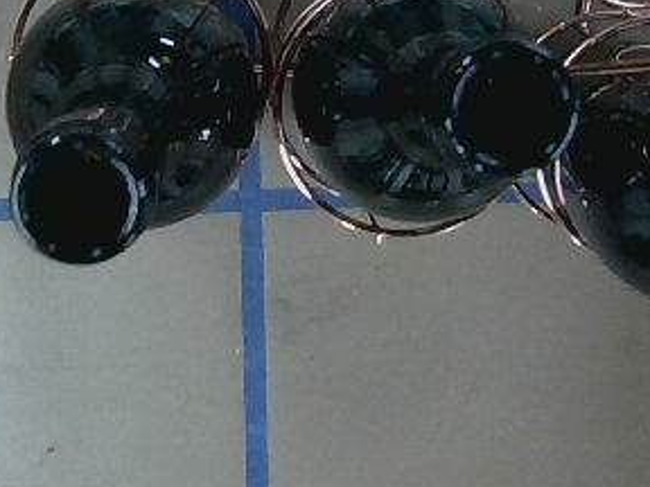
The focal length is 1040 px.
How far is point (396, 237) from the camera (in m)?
0.455
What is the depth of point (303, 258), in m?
0.455
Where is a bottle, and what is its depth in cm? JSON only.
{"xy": [132, 161], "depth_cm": 19.2}
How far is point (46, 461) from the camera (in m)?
0.463
